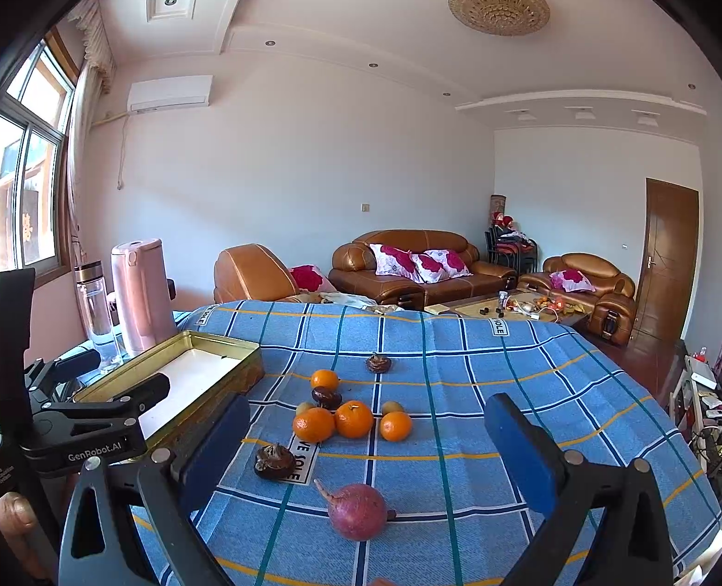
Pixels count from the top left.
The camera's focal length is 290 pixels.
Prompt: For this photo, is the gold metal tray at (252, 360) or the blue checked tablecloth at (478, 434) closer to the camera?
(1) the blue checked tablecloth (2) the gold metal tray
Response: 1

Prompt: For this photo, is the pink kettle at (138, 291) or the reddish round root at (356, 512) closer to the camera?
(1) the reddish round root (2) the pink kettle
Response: 1

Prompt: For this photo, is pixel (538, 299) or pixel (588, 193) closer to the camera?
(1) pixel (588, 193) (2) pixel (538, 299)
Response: 2

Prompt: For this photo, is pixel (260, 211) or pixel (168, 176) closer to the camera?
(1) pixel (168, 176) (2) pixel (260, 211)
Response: 1

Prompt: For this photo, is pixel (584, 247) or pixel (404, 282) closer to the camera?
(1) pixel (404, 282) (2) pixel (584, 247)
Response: 1

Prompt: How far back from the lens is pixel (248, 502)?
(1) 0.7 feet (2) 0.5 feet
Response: 1

